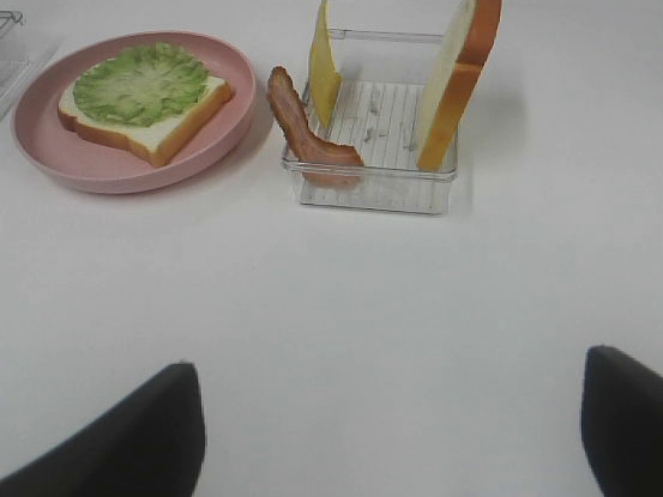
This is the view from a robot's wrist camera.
Could you tell me how far to the left or right the bread at (468, 41) is from the fingers? Answer in mm. Answer: 66 millimeters right.
Advance the TCP 600 millimeters along its approach direction: would it remain short of the bread at (468, 41)? Answer: No.
Before grasping, in my camera's picture, do I need to go up or down to point straight at the bread at (468, 41)? Answer: Up.
